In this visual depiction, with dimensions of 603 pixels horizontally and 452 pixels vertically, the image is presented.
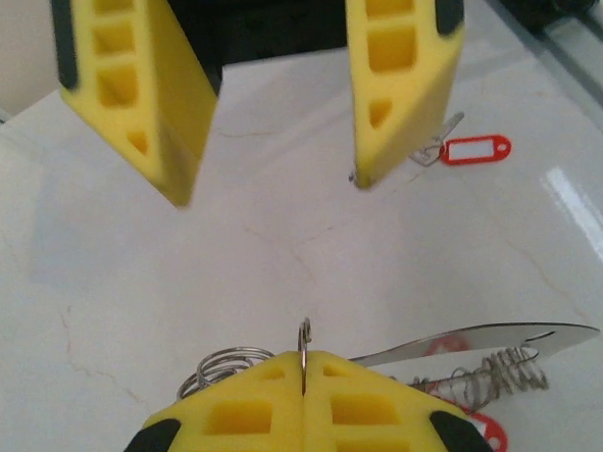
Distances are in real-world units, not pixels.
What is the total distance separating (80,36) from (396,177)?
0.814 feet

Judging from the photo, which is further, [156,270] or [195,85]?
[156,270]

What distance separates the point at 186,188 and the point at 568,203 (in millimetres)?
246

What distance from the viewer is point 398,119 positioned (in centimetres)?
8.8

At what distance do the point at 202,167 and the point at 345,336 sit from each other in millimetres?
229

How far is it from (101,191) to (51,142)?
17.7 cm

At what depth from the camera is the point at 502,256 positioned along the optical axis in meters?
0.255

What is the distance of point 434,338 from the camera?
247 mm

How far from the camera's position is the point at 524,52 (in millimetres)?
311

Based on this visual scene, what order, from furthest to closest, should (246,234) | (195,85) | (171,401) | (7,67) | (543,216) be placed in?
(7,67)
(246,234)
(171,401)
(543,216)
(195,85)

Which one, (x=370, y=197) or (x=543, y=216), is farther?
(x=370, y=197)

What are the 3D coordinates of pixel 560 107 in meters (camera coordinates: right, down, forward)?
(0.183, -0.084, 0.281)

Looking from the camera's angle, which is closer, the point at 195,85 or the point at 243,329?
the point at 195,85

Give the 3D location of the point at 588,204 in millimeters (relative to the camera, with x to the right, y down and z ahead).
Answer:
(178, -13, 248)

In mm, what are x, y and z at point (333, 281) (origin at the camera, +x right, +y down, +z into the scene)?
(23, 40, 295)

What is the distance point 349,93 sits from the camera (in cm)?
36.7

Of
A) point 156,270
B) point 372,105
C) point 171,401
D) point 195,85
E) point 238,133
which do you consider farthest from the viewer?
point 238,133

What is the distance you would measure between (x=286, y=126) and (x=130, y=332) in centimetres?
23.6

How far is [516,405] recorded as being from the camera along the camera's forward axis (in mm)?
219

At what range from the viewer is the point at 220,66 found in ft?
0.515

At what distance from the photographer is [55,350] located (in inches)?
15.06

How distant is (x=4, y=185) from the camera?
0.564 m

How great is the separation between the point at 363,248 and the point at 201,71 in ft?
0.633
